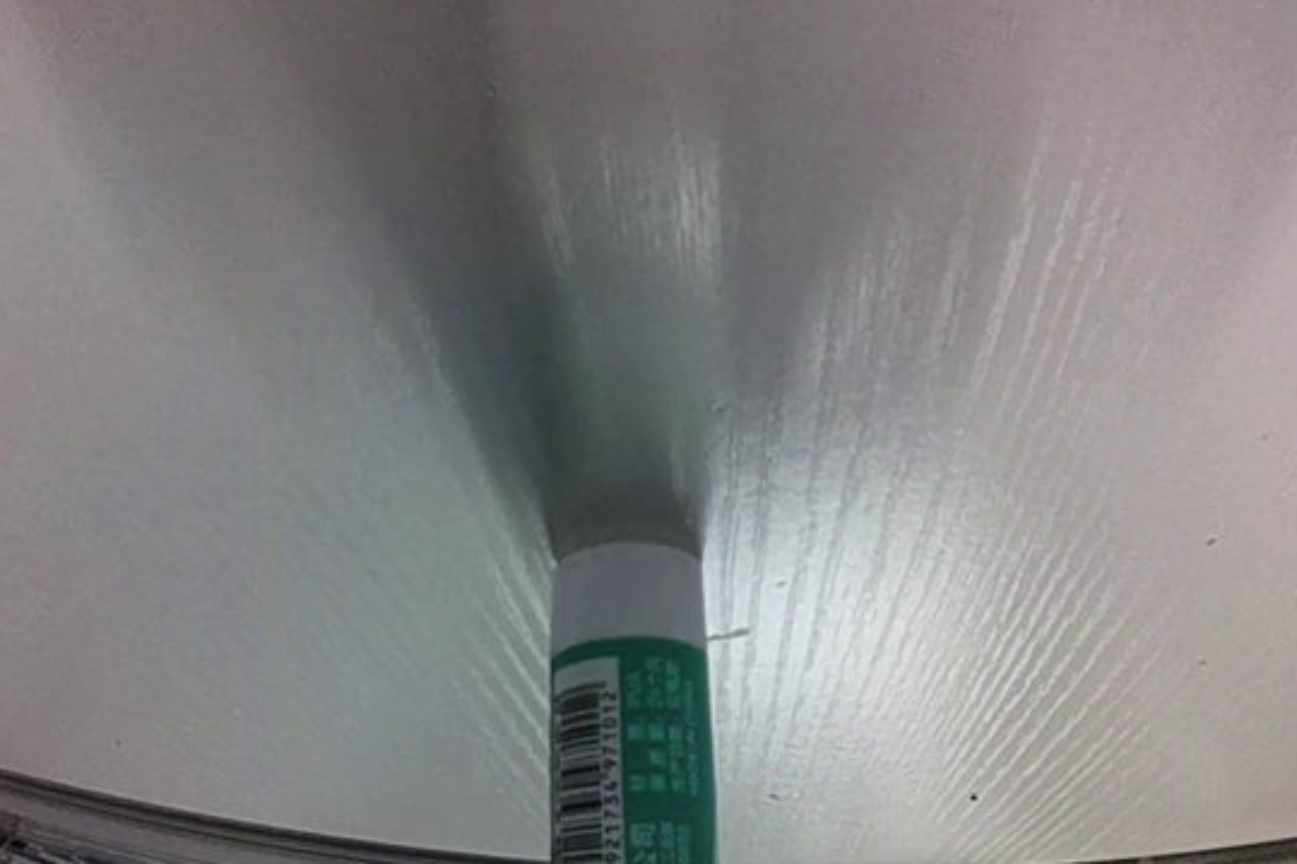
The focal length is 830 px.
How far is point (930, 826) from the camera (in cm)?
19.5
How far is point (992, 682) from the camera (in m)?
0.128
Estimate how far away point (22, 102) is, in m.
0.054
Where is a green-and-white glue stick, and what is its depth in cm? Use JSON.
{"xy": [636, 824], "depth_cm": 8.4}
